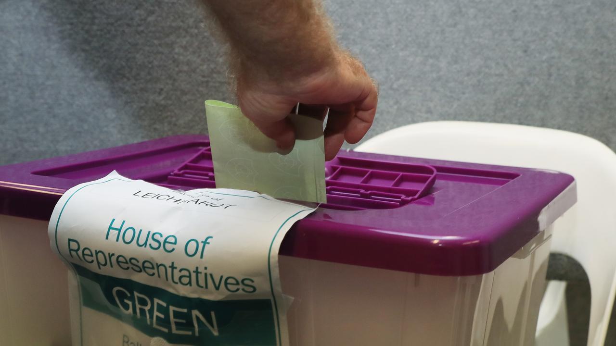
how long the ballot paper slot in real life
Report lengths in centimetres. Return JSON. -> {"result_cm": 19.7}
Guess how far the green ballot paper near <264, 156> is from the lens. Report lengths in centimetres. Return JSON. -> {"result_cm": 58.9}
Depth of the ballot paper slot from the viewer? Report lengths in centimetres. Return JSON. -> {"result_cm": 64.0}
